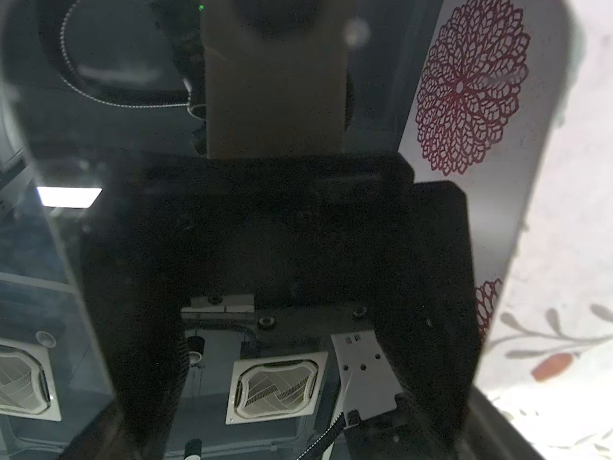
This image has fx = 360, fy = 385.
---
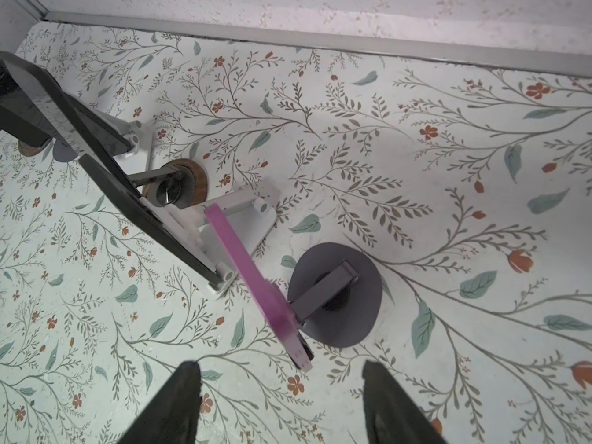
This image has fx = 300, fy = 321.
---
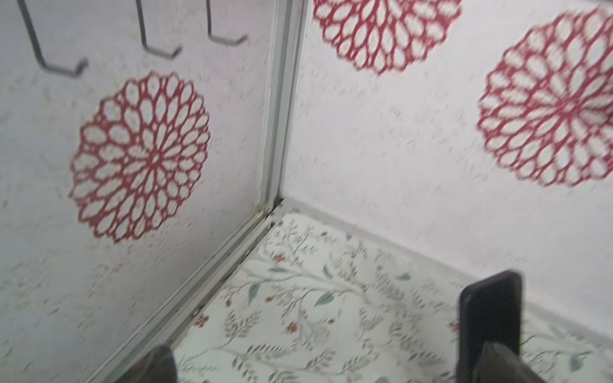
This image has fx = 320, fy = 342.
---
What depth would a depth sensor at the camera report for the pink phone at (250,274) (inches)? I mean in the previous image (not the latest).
approx. 4.8 inches

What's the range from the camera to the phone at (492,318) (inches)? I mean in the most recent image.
approx. 9.7 inches

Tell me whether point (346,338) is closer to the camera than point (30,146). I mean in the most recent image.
no

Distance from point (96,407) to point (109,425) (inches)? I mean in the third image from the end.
approx. 1.1 inches

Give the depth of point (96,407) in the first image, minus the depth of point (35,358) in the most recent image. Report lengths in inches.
-8.3 inches

